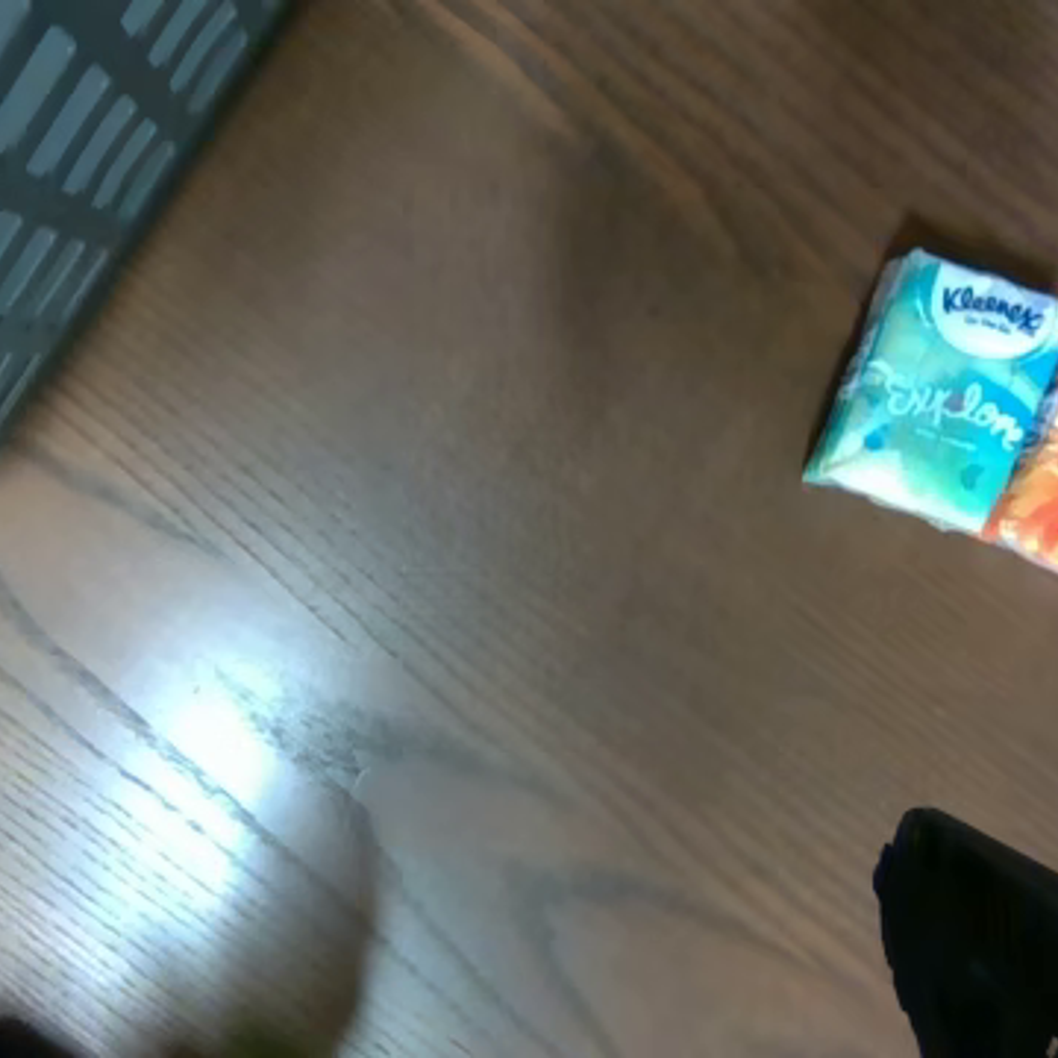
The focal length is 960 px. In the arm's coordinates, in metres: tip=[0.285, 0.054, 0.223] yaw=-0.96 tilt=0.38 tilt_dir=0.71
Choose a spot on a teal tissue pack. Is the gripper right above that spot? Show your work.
Teal tissue pack: pixel (927, 430)
Where the gripper would land: (434, 575)
Error right in the picture ≈ 0.148 m
Error up in the picture ≈ 0.050 m
Picture right, in the arm's axes = (cos(yaw), sin(yaw)) = (cos(-0.96), sin(-0.96)) = (0.574, -0.819)
Picture up, in the arm's axes = (-sin(yaw), cos(yaw)) = (0.819, 0.574)
Move = error right * picture right + error up * picture up = 0.148 * (0.574, -0.819) + 0.050 * (0.819, 0.574) = (0.126, -0.093) m
New position = tip + move = (0.285, 0.054) + (0.126, -0.093) = (0.411, -0.039) m
Distance to move = sqrt(0.126^2 + (-0.093)^2) = 0.157 m
Lined up (within 0.02 m)? 0.157 >= 0.02, so no
